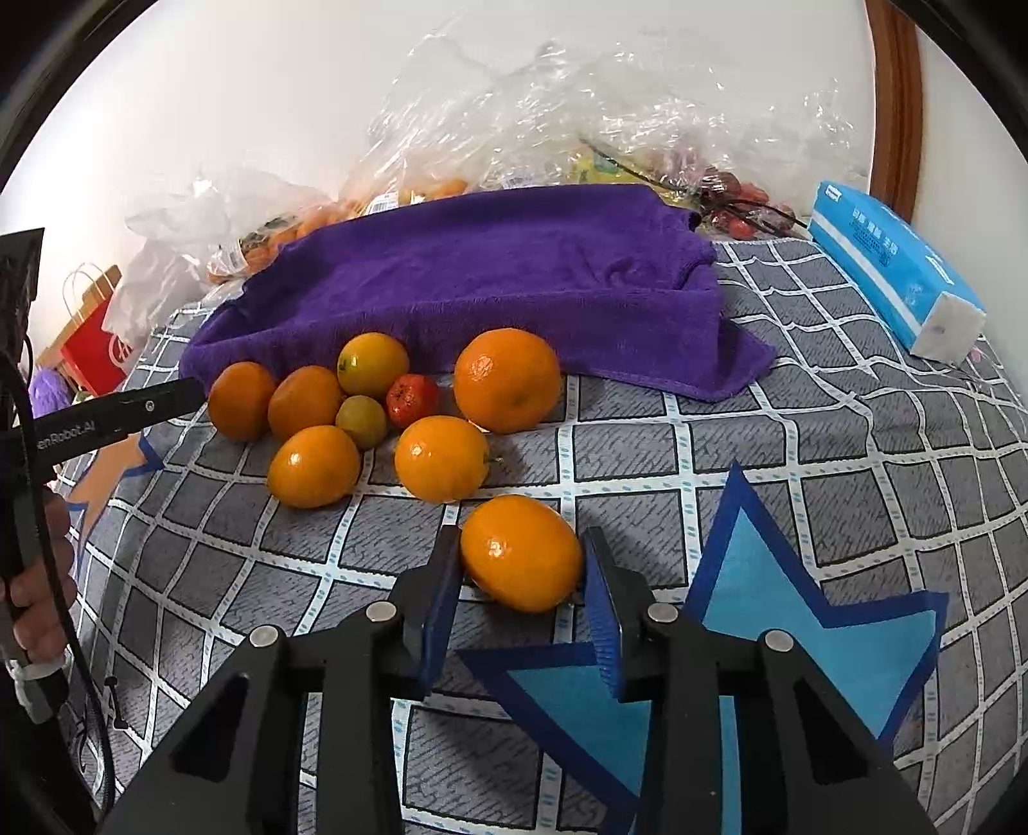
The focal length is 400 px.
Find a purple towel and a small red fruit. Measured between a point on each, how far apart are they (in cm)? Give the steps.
Purple towel: at (604, 271), depth ≈ 22.7 cm
Small red fruit: at (412, 398), depth ≈ 15.9 cm
Gap in the image plane ≈ 13.0 cm
Depth gap = 22.7 - 15.9 = 6.8 cm
Total distance = √(gap in the image plane² + depth gap²) = √(13.0² + 6.8²) = 14.7 cm
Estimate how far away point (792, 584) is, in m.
0.100
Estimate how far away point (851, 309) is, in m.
0.178
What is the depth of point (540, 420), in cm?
15.4
